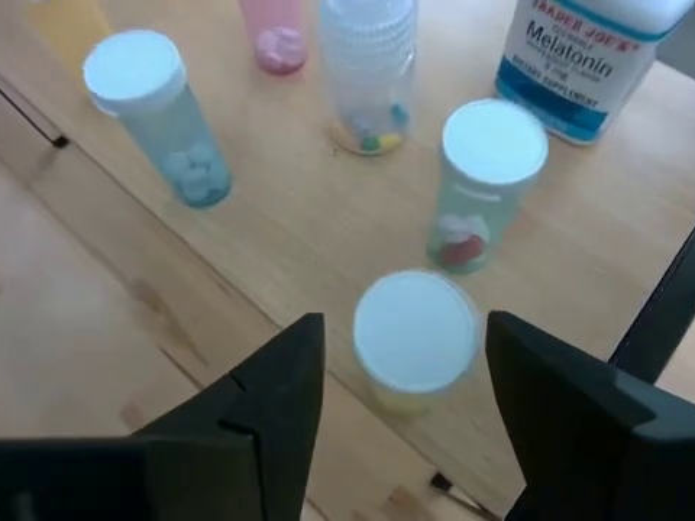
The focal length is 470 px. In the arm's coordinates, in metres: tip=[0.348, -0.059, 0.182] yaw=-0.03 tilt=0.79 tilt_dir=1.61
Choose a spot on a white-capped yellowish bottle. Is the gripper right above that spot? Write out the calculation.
White-capped yellowish bottle: at (413, 342)
Going straight down, the gripper lands at: (419, 339)
Gap right in the image ≈ -0.002 m
Gap up in the image ≈ -0.003 m
Image right, in the arm's axes = (cos(yaw), sin(yaw)) = (cos(-0.03), sin(-0.03)) = (1.000, -0.030)
Image up, in the arm's axes = (-sin(yaw), cos(yaw)) = (0.030, 1.000)
Move = gap right · image right + gap up · image up = -0.002 · (1.000, -0.030) + (-0.003) · (0.030, 1.000) = (-0.002, -0.003) m
Goal = tip + move = (0.348, -0.059) + (-0.002, -0.003) = (0.346, -0.062) m
Length of the move = √((-0.002)² + (-0.003)²) = 0.004 m
Lined up (within 0.02 m)? 0.004 < 0.02, so yes
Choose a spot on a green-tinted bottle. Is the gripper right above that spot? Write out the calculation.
Green-tinted bottle: at (484, 185)
Going straight down, the gripper lands at: (419, 339)
Gap right in the image ≈ 0.017 m
Gap up in the image ≈ 0.036 m
Image right, in the arm's axes = (cos(yaw), sin(yaw)) = (cos(-0.03), sin(-0.03)) = (1.000, -0.030)
Image up, in the arm's axes = (-sin(yaw), cos(yaw)) = (0.030, 1.000)
Move = gap right · image right + gap up · image up = 0.017 · (1.000, -0.030) + 0.036 · (0.030, 1.000) = (0.018, 0.035) m
Goal = tip + move = (0.348, -0.059) + (0.018, 0.035) = (0.366, -0.024) m
Length of the move = √(0.018² + 0.035²) = 0.039 m
Lined up (within 0.02 m)? 0.039 ≥ 0.02, so no
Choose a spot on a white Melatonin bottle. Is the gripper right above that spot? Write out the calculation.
White Melatonin bottle: at (587, 61)
Going straight down, the gripper lands at: (419, 339)
Gap right in the image ≈ 0.059 m
Gap up in the image ≈ 0.097 m
Image right, in the arm's axes = (cos(yaw), sin(yaw)) = (cos(-0.03), sin(-0.03)) = (1.000, -0.030)
Image up, in the arm's axes = (-sin(yaw), cos(yaw)) = (0.030, 1.000)
Move = gap right · image right + gap up · image up = 0.059 · (1.000, -0.030) + 0.097 · (0.030, 1.000) = (0.062, 0.095) m
Goal = tip + move = (0.348, -0.059) + (0.062, 0.095) = (0.410, 0.036) m
Length of the move = √(0.062² + 0.095²) = 0.113 m
Lined up (within 0.02 m)? 0.113 ≥ 0.02, so no
